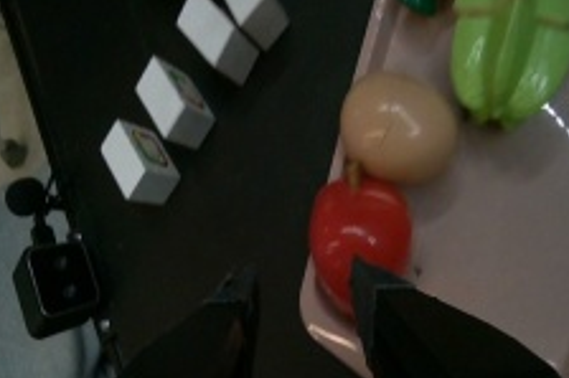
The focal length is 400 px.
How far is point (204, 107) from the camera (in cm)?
28.7
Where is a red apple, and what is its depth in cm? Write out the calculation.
Location: (369, 219)
Opposite edges: (311, 246), (410, 246)
Apparent size = 410 - 311 = 99 px
Real size ≈ 5.0 cm
Distance = focal length × real size / apparent size = 400 × 5.0 / 99 = 20.2 cm
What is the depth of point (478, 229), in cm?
21.9
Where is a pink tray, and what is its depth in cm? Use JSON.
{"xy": [514, 237], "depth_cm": 21.2}
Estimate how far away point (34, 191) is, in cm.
34.1
